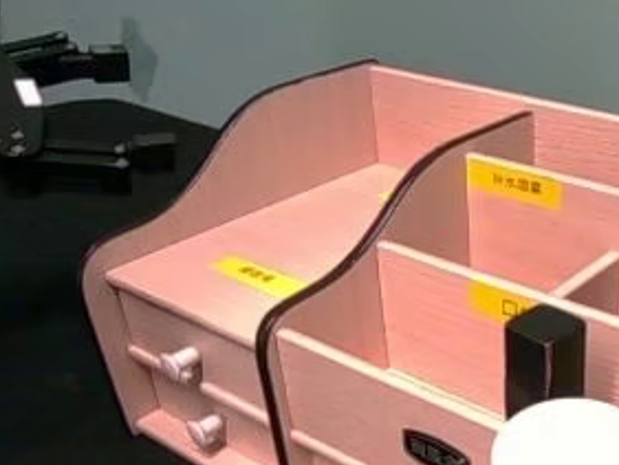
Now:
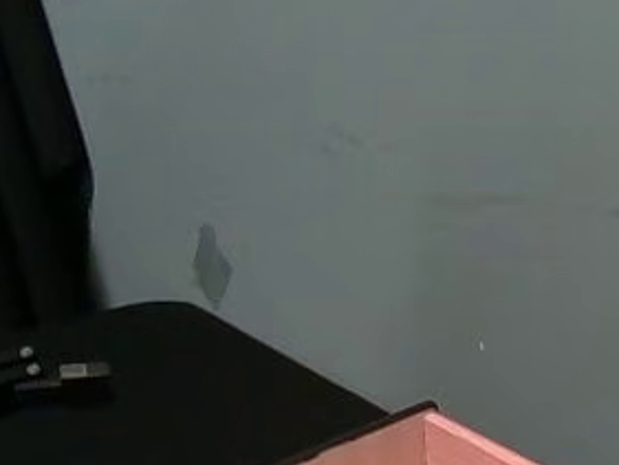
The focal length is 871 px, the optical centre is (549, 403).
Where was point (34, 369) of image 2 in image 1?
[70, 46]
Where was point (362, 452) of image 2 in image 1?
[330, 86]
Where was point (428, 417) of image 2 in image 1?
[371, 68]
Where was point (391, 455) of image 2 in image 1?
[349, 93]
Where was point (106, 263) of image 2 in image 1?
hidden
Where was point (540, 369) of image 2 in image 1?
hidden
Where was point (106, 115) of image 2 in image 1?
out of view
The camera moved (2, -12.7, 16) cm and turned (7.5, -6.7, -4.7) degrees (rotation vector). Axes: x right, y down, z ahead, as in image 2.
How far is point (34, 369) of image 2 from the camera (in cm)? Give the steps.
In image 1: (70, 46)
Lens distortion: too large to triangulate
Depth by eye ≈ 33.4 cm
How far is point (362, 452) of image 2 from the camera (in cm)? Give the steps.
In image 1: (330, 86)
Lens distortion: small
Corrected for the turn = (330, 86) rotated by (-7.5, 6.7, 4.7) degrees = (462, 203)
Shift in y = 203 − 452 = -249 px
Pixels from centre = 203 − 403 = -200 px
Depth = (focal length × move down − pixels from centre × move ahead) / shift = (871 × (-12.7) − (-200) × 16) / (-249) = (-11061.7 − (-3200)) / (-249) = -7861.7 / (-249) = 31.6 cm
